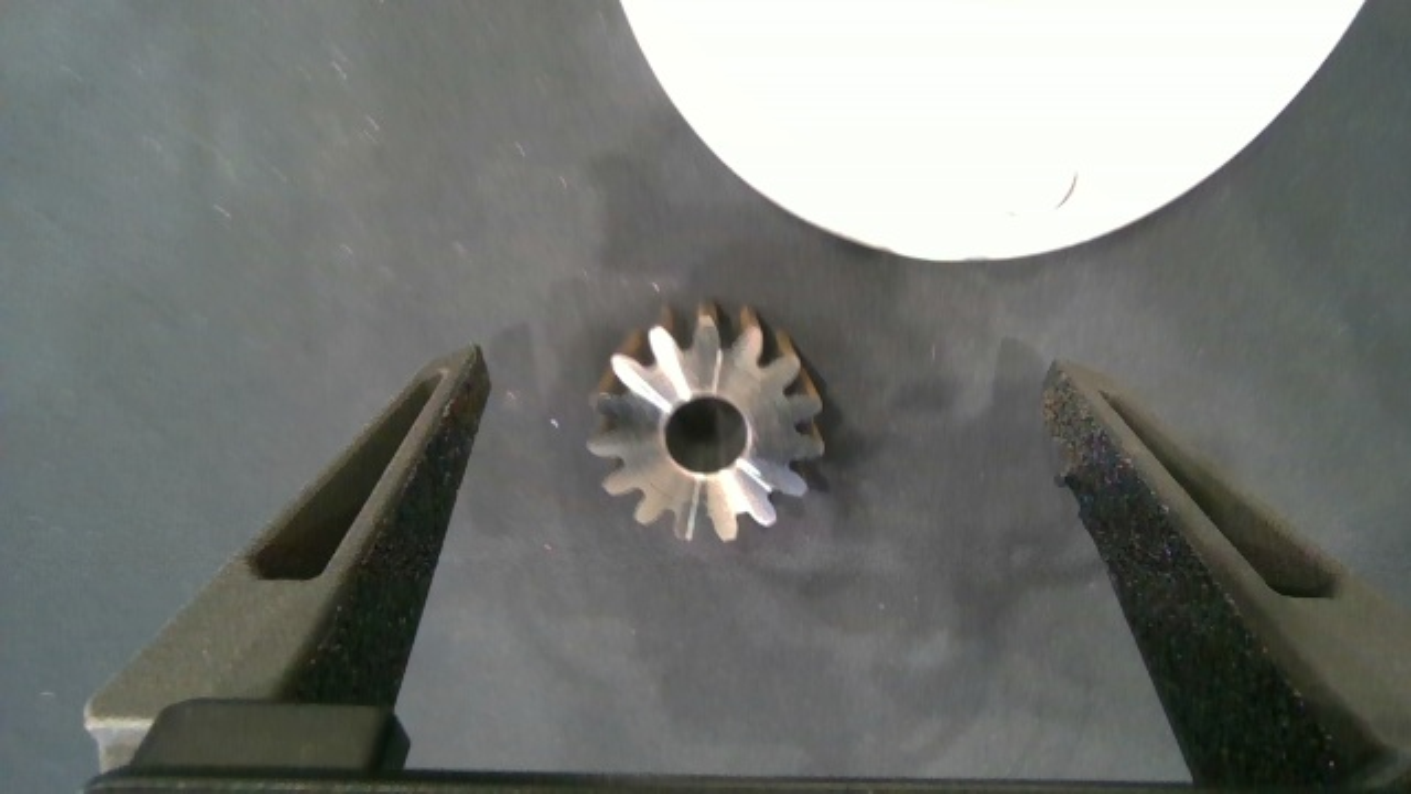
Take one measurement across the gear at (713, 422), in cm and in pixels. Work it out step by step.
True span ≈ 3.8 cm
Opposite edges: (602, 422), (812, 422)
Span in the image = 812 - 602 = 210 px
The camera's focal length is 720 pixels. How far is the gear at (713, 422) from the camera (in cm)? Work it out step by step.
Distance from the camera = focal length * true span / span in the image = 720 * 3.8 / 210 = 13.0 cm
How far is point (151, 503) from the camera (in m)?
0.16
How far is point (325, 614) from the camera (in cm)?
7.2
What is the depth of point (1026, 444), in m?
0.15
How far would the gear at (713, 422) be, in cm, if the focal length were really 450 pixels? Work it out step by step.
Distance from the camera = focal length * true span / span in the image = 450 * 3.8 / 210 = 8.1 cm
